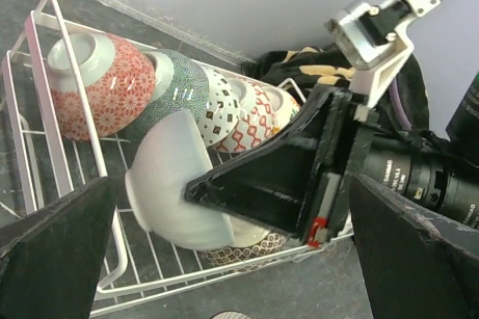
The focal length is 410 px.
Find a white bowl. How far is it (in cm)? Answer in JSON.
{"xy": [170, 158], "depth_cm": 29.2}
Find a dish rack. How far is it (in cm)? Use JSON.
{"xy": [41, 159], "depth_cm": 40.6}
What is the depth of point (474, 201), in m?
0.249
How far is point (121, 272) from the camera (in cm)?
24.2
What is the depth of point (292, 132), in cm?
26.0
